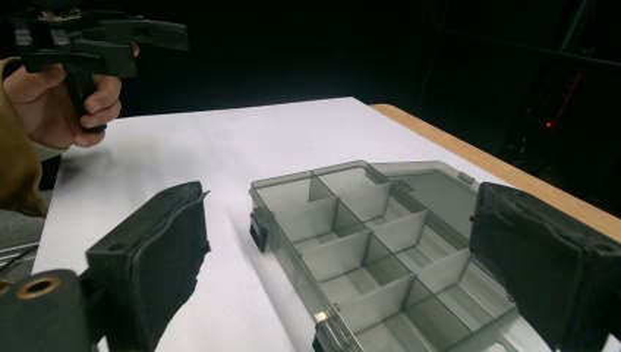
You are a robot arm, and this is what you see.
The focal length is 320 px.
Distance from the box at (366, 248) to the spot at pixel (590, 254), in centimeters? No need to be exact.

20 cm

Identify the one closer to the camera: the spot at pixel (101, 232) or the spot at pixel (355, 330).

the spot at pixel (355, 330)

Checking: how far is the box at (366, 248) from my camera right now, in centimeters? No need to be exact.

26 cm

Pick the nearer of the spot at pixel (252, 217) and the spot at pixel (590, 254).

the spot at pixel (590, 254)

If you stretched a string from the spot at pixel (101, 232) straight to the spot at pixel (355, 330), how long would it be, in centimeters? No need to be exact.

23 cm

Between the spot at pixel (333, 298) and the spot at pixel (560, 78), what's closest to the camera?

the spot at pixel (333, 298)

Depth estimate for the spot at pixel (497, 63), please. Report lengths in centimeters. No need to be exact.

135 cm

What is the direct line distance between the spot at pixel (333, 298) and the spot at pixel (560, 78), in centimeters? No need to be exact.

193 cm

